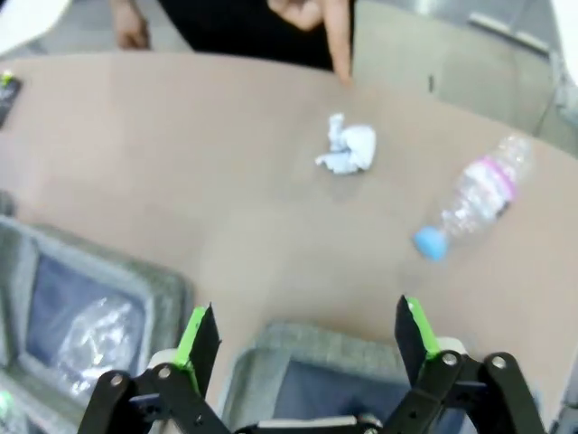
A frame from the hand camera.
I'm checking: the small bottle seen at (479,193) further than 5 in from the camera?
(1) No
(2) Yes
(2)
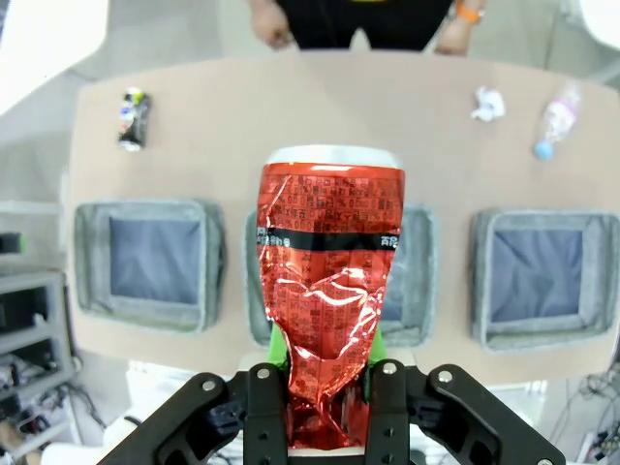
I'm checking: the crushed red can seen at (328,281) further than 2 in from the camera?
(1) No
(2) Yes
(2)
